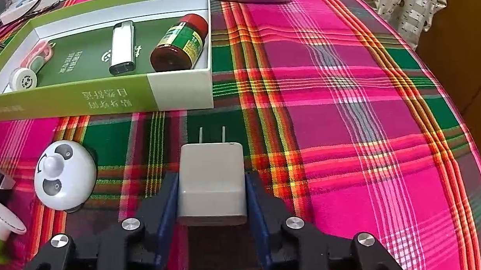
**Question:** Of the two upright gridlines in a rule-of-thirds overlay, which one, right or left, is closer to the round white gadget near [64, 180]?
Options: left | right
**Answer:** left

**Question:** Answer true or false: the white charger is to the left of the round white gadget.
Options: false | true
**Answer:** false

